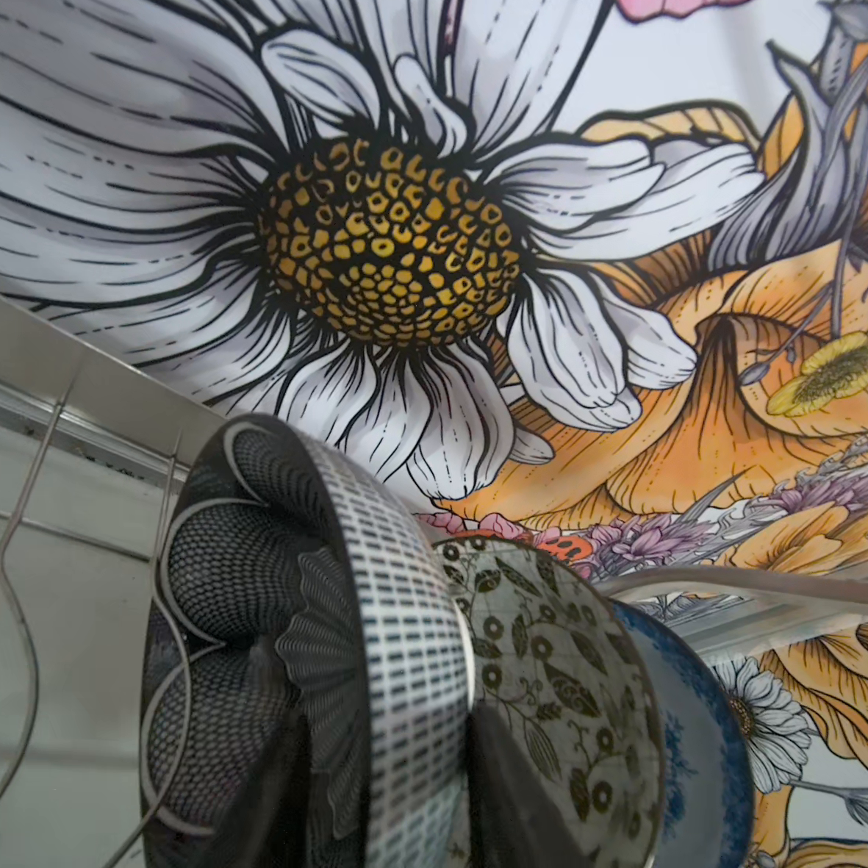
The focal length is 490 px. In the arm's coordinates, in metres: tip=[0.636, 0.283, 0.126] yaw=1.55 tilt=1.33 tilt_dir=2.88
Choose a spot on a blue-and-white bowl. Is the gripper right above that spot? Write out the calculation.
Blue-and-white bowl: pixel (696, 719)
Going straight down, the gripper lands at: (197, 797)
Error right in the image ~ 0.169 m
Error up in the image ~ 0.035 m
Image right, in the arm's axes = (cos(yaw), sin(yaw)) = (cos(1.55), sin(1.55)) = (0.021, 1.000)
Image up, in the arm's axes = (-sin(yaw), cos(yaw)) = (-1.000, 0.021)
Move = error right * image right + error up * image up = 0.169 * (0.021, 1.000) + 0.035 * (-1.000, 0.021) = (-0.031, 0.170) m
Target = tip + move = (0.636, 0.283) + (-0.031, 0.170) = (0.605, 0.453) m
Length of the move = sqrt((-0.031)**2 + 0.170**2) = 0.173 m
Lined up (within 0.02 m)? 0.173 >= 0.02, so no
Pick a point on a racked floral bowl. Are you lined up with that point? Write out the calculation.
Racked floral bowl: pixel (550, 674)
Going straight down, the gripper lands at: (197, 797)
Error right in the image ~ 0.109 m
Error up in the image ~ 0.044 m
Image right, in the arm's axes = (cos(yaw), sin(yaw)) = (cos(1.55), sin(1.55)) = (0.021, 1.000)
Image up, in the arm's axes = (-sin(yaw), cos(yaw)) = (-1.000, 0.021)
Move = error right * image right + error up * image up = 0.109 * (0.021, 1.000) + 0.044 * (-1.000, 0.021) = (-0.042, 0.110) m
Target = tip + move = (0.636, 0.283) + (-0.042, 0.110) = (0.594, 0.393) m
Length of the move = sqrt((-0.042)**2 + 0.110**2) = 0.118 m
Lined up (within 0.02 m)? 0.118 >= 0.02, so no
